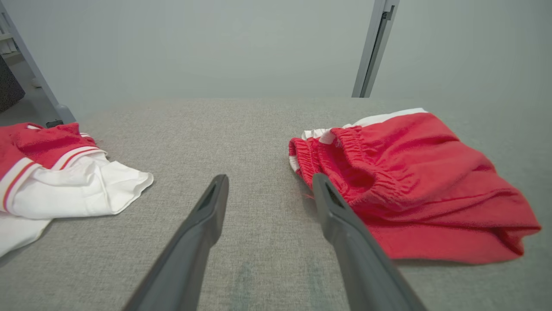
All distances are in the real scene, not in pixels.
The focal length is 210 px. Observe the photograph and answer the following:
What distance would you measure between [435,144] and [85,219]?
32.2cm

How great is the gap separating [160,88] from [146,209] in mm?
583

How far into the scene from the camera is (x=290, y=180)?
21.1 cm

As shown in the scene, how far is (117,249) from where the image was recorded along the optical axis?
0.520 feet

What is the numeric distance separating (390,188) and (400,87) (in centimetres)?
70.3

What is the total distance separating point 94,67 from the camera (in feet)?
1.926

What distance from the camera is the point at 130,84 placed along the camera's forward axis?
625mm

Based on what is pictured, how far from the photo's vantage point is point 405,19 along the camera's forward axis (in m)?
0.559

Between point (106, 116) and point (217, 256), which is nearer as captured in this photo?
point (217, 256)

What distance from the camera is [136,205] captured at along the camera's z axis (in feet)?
0.618

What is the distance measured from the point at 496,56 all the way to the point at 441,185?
817 mm

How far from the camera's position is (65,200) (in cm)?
17.6

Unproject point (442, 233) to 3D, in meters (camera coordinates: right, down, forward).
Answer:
(0.122, 0.049, 0.150)

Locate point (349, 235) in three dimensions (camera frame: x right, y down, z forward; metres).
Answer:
(0.025, 0.023, 0.071)

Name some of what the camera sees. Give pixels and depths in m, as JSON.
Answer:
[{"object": "shorts", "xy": [409, 181], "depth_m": 0.137}, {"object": "jersey", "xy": [52, 177], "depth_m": 0.185}]

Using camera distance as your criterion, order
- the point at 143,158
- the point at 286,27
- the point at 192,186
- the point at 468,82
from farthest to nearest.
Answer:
the point at 468,82
the point at 286,27
the point at 143,158
the point at 192,186

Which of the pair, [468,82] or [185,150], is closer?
[185,150]

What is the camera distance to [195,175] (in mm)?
217
